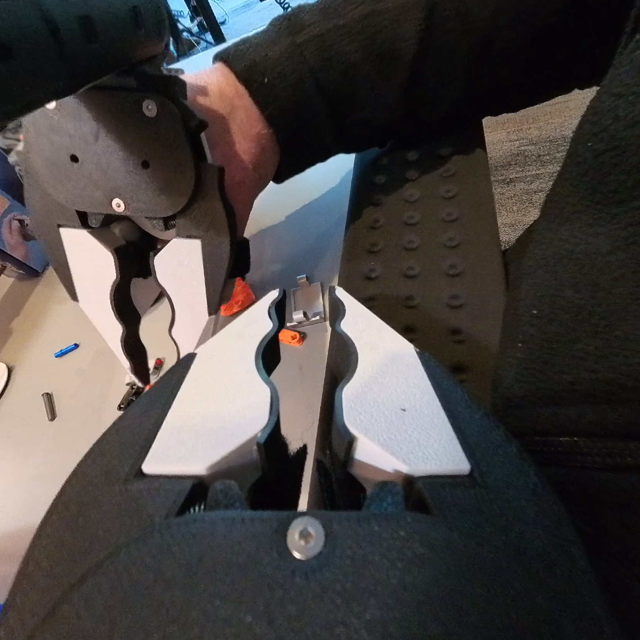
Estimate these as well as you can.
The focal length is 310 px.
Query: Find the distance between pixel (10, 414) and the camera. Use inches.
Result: 10.8
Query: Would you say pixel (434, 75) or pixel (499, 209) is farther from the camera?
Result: pixel (499, 209)
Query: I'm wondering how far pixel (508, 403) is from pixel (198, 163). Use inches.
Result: 6.6
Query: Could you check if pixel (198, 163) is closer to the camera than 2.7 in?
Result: no
